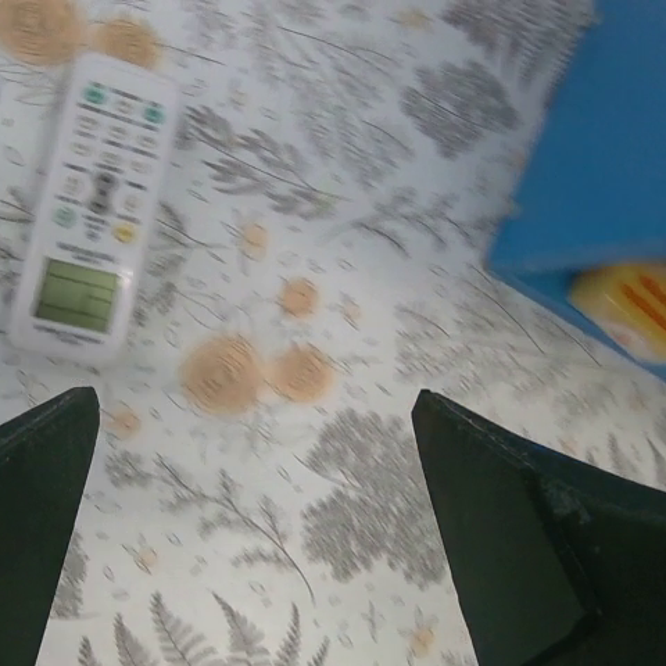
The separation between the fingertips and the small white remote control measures 126 millimetres.
